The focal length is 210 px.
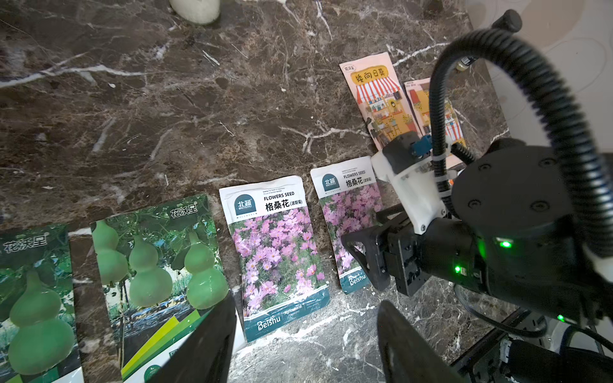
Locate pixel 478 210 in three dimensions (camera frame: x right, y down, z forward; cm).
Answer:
(10.3, 1.1, 12.7)

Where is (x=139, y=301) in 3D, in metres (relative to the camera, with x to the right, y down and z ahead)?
(-0.171, 0.107, 0.222)

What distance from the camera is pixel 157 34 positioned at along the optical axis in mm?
273

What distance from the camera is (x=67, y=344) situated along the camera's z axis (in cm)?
19.6

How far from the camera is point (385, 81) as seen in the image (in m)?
0.393

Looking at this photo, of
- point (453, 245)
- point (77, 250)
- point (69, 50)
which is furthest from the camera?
point (69, 50)

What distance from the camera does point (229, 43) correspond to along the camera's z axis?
11.96 inches

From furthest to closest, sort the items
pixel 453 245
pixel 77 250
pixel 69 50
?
pixel 69 50, pixel 77 250, pixel 453 245

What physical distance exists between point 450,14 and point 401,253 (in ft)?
1.939

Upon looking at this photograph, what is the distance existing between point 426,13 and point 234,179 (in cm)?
54.2

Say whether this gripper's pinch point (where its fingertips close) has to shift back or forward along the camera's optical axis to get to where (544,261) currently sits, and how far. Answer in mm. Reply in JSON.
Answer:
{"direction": "forward", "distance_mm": 19}

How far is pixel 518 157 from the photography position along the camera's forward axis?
0.423 ft

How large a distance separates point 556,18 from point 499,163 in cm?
62.2

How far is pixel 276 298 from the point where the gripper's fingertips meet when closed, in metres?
0.189

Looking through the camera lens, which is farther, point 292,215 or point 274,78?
point 274,78

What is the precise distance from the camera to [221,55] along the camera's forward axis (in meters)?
0.297

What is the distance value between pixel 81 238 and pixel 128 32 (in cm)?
23.2

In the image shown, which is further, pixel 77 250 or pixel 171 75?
pixel 171 75

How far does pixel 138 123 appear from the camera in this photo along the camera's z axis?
25.0 cm

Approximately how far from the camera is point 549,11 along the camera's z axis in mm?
463

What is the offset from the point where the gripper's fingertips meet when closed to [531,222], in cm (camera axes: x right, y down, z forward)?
(11.4, -3.6, 1.2)

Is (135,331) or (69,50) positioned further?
(69,50)

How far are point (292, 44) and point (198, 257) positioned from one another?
12.60 inches

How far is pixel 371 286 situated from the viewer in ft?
1.051

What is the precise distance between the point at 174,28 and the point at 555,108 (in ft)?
1.226

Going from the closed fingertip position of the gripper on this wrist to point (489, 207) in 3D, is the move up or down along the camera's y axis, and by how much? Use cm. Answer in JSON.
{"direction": "up", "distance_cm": 4.2}

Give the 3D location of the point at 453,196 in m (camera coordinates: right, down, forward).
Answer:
(0.099, 0.003, 0.142)
